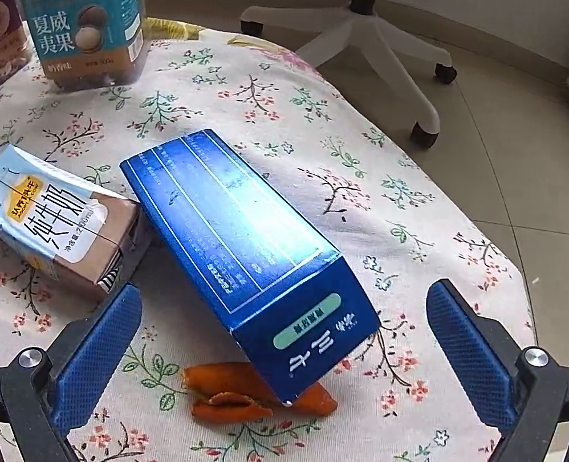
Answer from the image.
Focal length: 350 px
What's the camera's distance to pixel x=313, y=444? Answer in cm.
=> It's roughly 14.6 cm from the lens.
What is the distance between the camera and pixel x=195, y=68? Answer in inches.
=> The depth is 10.9 in.
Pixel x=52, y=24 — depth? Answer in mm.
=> That's 192 mm.
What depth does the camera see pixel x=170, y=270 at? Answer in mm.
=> I'd say 186 mm.
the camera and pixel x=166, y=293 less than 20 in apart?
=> Yes
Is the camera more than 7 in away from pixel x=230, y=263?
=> No
